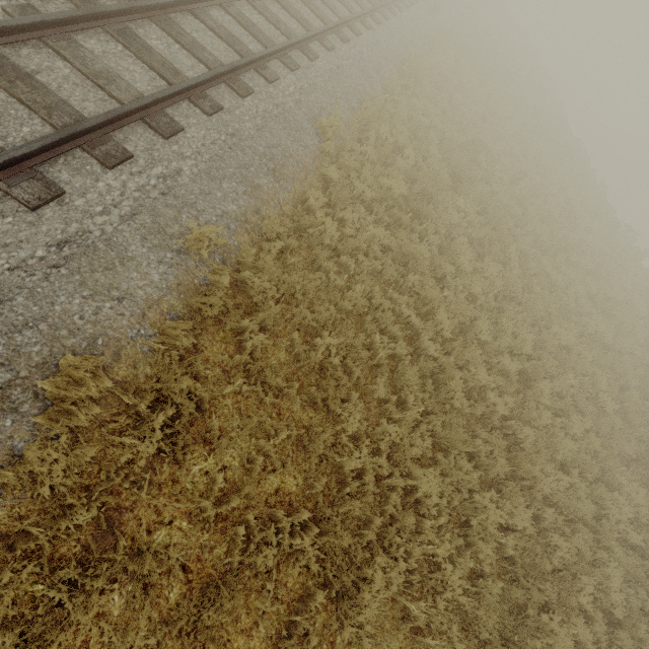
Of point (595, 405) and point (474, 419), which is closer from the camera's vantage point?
point (474, 419)

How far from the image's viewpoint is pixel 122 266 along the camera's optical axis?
3910 millimetres

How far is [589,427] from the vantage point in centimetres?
809

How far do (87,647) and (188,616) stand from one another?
846 mm

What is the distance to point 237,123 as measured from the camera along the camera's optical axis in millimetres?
5852

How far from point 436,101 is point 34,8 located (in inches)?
474

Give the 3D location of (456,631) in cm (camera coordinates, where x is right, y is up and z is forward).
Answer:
(187, -435, 460)

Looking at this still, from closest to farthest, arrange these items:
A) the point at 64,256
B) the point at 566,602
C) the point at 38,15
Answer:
the point at 64,256
the point at 38,15
the point at 566,602

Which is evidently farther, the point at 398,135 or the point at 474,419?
the point at 398,135

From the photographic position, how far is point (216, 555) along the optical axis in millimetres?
3670

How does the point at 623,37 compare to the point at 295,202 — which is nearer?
the point at 295,202

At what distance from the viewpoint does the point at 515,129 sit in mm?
17219

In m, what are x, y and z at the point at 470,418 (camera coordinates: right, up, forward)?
(3.01, -1.94, 6.70)

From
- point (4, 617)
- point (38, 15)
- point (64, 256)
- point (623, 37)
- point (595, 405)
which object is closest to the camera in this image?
point (4, 617)

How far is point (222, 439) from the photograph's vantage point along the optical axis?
3846 mm

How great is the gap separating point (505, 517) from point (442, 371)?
2.62 meters

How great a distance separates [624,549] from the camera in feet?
22.4

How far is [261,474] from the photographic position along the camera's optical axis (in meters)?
4.22

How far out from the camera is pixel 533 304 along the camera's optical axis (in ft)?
29.6

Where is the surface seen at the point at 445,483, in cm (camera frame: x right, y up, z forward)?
(204, -267, 546)
